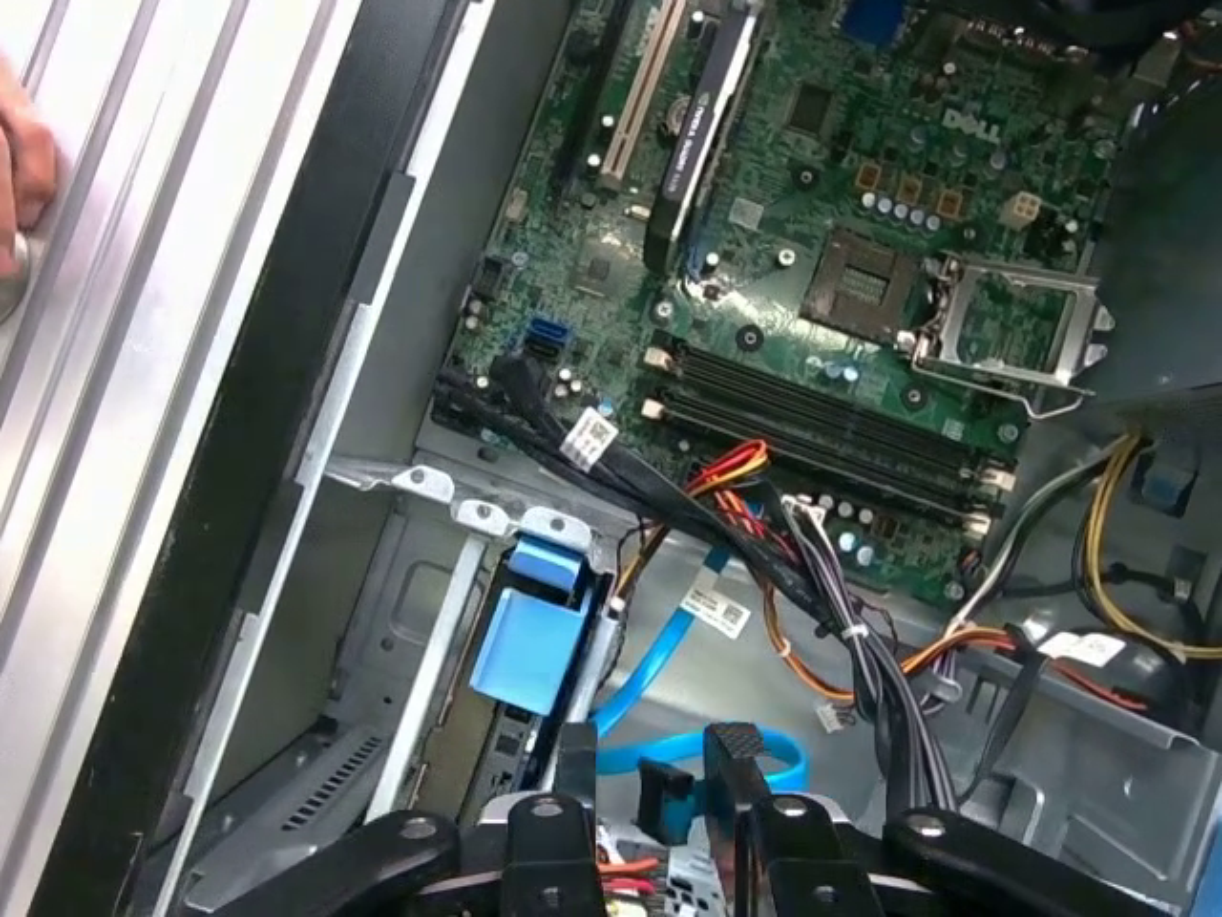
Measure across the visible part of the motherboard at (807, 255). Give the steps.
Real span ≈ 24.8 cm
Opposite edges: (525, 146), (1085, 362)
Span in the image = √((1085 - 525)² + (362 - 146)²) = 600 px
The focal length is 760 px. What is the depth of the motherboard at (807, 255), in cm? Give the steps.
Distance = focal length · real span / span in the image = 760 · 24.8 / 600 = 31.4 cm
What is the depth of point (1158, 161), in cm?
30.9
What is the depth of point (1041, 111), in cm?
32.8
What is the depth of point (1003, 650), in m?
0.283
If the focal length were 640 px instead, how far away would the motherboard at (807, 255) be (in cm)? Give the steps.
Distance = focal length · real span / span in the image = 640 · 24.8 / 600 = 26.5 cm
